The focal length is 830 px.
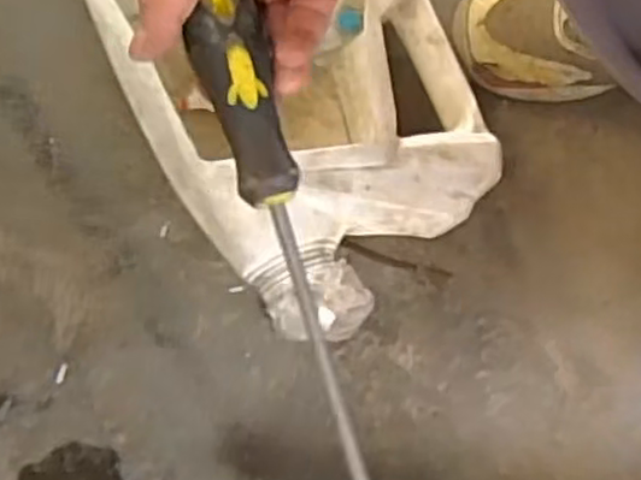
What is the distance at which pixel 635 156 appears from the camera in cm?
57.1

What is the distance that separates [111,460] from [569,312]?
1.028 feet

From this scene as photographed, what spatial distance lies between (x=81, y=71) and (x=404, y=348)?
319 mm

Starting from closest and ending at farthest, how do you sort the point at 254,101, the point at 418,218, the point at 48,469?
1. the point at 254,101
2. the point at 418,218
3. the point at 48,469

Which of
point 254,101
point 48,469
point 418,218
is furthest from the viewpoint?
point 48,469

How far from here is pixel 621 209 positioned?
56.7cm

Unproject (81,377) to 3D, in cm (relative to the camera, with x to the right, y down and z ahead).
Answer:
(-15.4, 8.7, 59.7)

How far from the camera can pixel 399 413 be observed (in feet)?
1.835

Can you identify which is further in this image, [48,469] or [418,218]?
[48,469]

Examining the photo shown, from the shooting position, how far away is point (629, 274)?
558 millimetres

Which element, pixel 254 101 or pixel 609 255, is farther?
pixel 609 255

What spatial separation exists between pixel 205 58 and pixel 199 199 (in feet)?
0.570

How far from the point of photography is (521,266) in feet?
1.864

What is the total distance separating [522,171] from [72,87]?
341 millimetres

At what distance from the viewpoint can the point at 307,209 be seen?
0.519 m

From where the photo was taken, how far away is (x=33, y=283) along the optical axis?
0.615 metres

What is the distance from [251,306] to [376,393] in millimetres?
102

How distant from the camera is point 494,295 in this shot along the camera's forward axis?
0.566m

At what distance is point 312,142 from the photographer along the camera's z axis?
0.607 m

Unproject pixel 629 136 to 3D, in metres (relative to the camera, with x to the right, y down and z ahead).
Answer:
(0.225, -0.074, 0.573)

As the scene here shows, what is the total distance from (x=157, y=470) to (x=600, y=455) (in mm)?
284

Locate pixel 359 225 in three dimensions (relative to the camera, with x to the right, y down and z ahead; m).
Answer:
(0.026, -0.010, 0.539)
